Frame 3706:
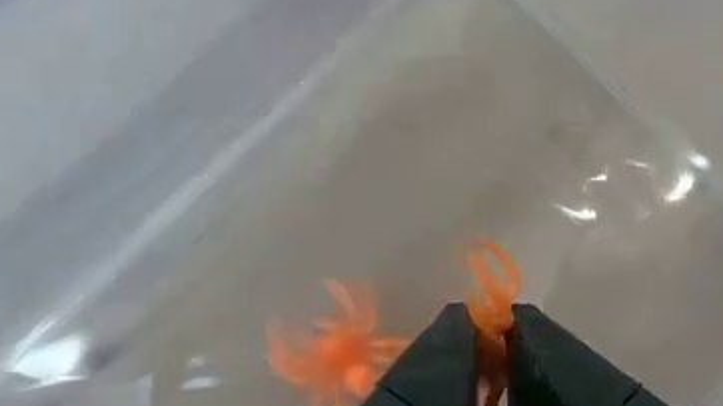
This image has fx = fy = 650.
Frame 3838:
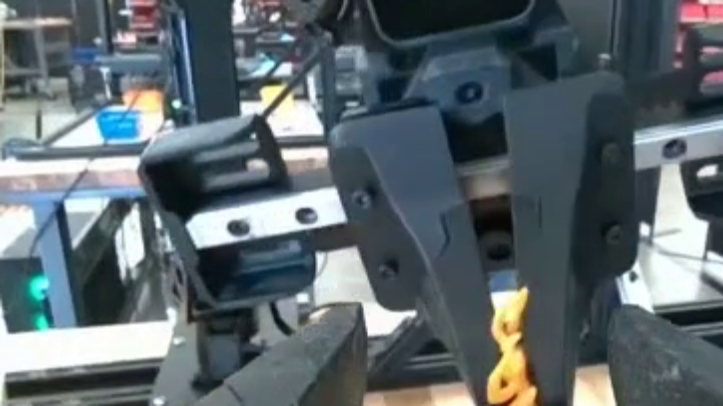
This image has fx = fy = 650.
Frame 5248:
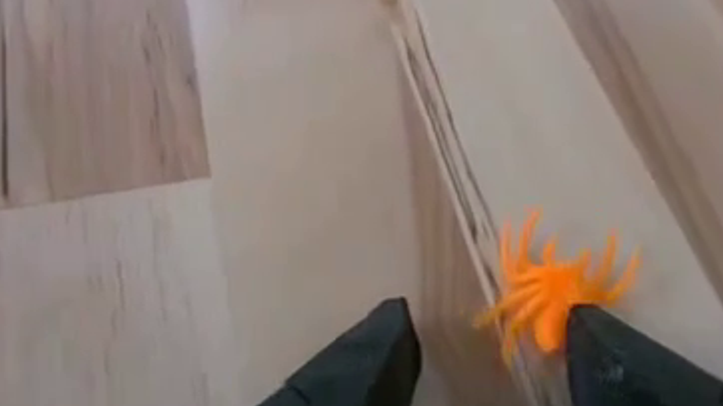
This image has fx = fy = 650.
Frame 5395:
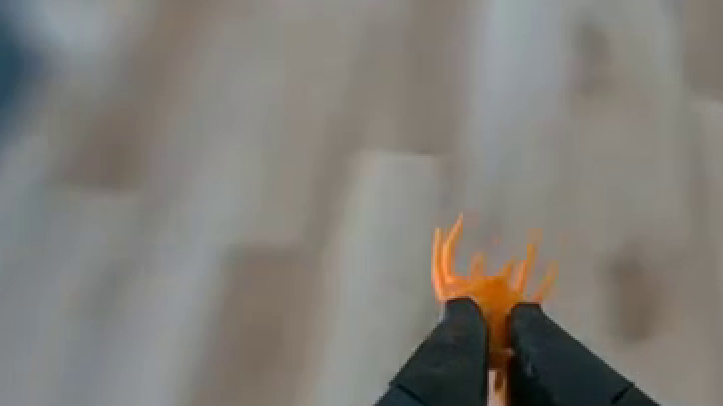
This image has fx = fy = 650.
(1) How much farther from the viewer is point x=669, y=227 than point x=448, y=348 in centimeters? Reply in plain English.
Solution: Relative to the camera, point x=669, y=227 is deeper than point x=448, y=348 by 15.3cm.
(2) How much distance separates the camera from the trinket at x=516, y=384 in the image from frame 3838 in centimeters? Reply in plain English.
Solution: In camera coordinates, the trinket at x=516, y=384 in the image from frame 3838 has a depth of 11.3cm.
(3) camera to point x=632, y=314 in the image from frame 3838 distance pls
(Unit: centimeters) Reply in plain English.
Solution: Looking through the camera, point x=632, y=314 in the image from frame 3838 is about 9.5cm away.
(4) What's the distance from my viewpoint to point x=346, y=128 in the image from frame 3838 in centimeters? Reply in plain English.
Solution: Point x=346, y=128 in the image from frame 3838 appears at a camera distance of 16.0cm.
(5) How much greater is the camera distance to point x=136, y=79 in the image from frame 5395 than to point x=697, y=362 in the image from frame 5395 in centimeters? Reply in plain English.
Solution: Behind point x=697, y=362 in the image from frame 5395, at a greater camera distance, sits point x=136, y=79 in the image from frame 5395, by 9.8cm.
